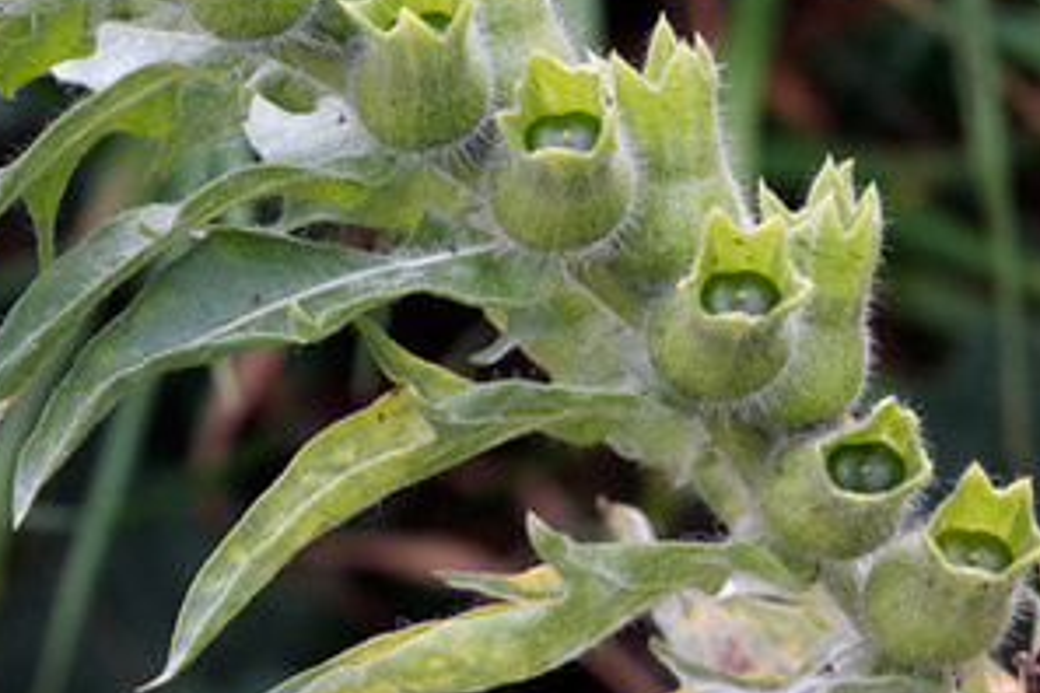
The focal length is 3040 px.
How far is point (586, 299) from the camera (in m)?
0.261
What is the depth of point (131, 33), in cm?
27.1
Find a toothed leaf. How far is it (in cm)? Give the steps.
Location: (253, 316)
Edges: (22, 456), (527, 260)
Size in pixels = √((527 − 22)² + (456 − 260)²) = 542 px
Physical size ≈ 4.6 cm
Depth = focal length × physical size / size in pixels = 3040 × 4.6 / 542 = 25.8 cm
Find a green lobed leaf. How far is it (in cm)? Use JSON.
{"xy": [505, 628], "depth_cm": 26.0}
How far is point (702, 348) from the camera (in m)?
0.247
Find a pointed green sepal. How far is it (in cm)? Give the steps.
Location: (831, 302)
Edges: (817, 425), (845, 162)
Size in pixels = √((845 − 817)² + (425 − 162)²) = 264 px
Physical size ≈ 2.2 cm
Depth = focal length × physical size / size in pixels = 3040 × 2.2 / 264 = 25.3 cm
